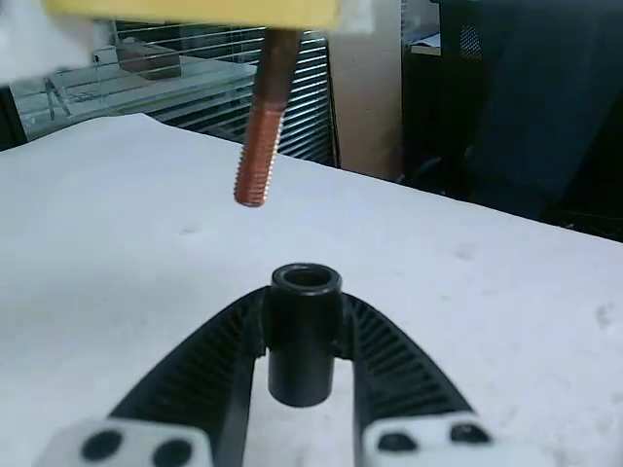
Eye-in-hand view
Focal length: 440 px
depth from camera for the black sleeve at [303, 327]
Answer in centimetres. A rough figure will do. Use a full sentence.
In camera coordinates, the black sleeve at [303, 327] has a depth of 12 centimetres.
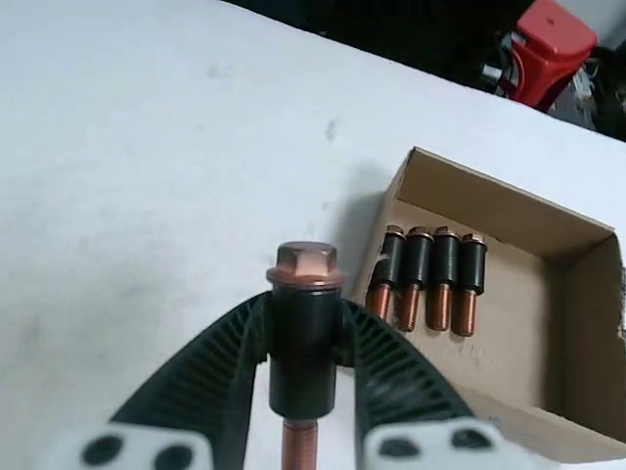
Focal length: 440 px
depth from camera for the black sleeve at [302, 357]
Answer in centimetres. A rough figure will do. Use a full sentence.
In camera coordinates, the black sleeve at [302, 357] has a depth of 12 centimetres.
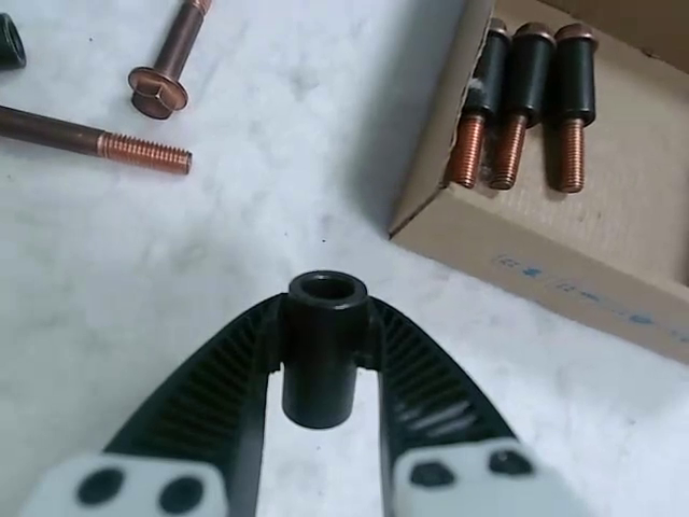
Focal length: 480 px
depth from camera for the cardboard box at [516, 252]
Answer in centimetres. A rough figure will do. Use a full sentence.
In camera coordinates, the cardboard box at [516, 252] has a depth of 15 centimetres.
